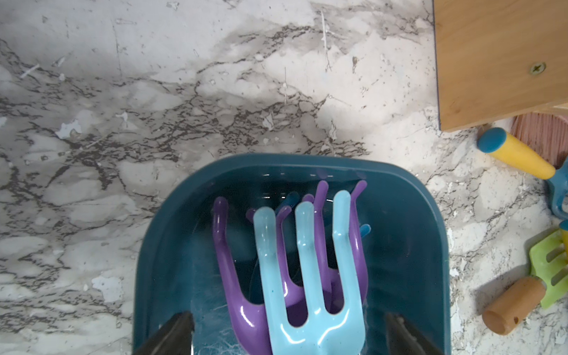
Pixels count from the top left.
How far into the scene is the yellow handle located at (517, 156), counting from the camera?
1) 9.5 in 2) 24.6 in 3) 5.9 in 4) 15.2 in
1)
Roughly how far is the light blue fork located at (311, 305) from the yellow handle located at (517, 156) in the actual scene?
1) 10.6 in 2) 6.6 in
1)
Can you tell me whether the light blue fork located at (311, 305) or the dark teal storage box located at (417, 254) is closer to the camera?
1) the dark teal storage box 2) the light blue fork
2)
